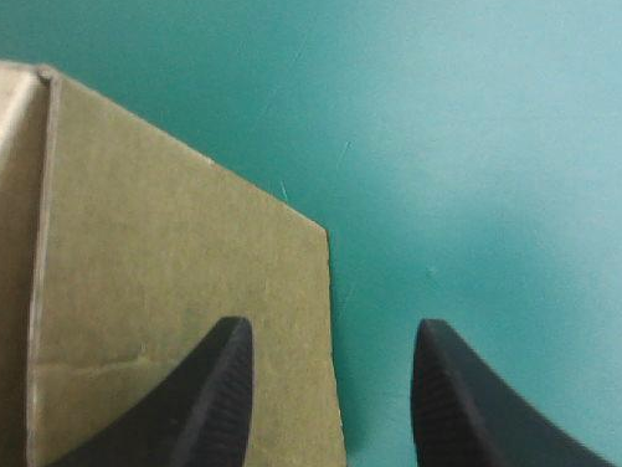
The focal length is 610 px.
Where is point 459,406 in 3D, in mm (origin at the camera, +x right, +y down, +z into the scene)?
(21, 25, 89)

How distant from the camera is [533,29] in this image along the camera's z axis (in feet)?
0.802

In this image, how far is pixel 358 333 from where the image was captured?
0.880 feet

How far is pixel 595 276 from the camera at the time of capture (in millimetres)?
241

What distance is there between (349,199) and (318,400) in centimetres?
8.5

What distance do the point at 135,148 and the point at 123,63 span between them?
0.199 metres

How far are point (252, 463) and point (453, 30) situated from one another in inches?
7.32

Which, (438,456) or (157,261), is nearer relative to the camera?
(438,456)

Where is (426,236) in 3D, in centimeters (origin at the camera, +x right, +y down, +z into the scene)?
(4.9, 0.1, 25.9)

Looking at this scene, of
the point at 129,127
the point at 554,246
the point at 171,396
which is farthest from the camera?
the point at 554,246

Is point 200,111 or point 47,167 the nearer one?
point 47,167

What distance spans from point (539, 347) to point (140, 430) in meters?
0.202

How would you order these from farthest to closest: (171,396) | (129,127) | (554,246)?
1. (554,246)
2. (129,127)
3. (171,396)

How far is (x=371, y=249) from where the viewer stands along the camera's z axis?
26.6 cm

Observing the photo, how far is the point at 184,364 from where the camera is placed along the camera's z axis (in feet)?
0.326

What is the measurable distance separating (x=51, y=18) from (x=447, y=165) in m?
0.209

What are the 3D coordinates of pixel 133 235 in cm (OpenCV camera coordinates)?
(-3.3, 0.0, 11.6)

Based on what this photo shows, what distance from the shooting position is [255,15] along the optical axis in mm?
278

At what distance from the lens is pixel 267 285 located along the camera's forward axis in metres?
0.189

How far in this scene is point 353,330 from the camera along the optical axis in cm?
26.9

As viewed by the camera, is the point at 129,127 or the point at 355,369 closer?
the point at 129,127

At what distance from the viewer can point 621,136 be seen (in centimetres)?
23.7

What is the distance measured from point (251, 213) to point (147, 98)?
5.60 inches
